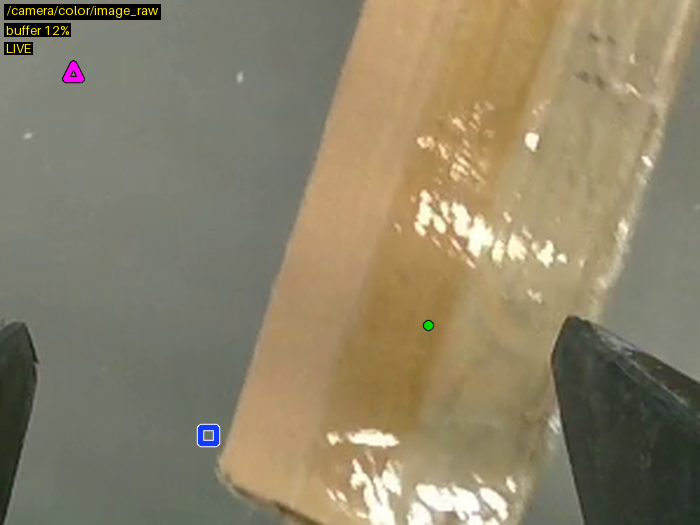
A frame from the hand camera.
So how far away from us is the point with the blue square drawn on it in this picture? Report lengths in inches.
15.6 inches.

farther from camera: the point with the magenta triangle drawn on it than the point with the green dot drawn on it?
Yep.

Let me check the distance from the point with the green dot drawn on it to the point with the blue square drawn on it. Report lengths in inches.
9.4 inches.

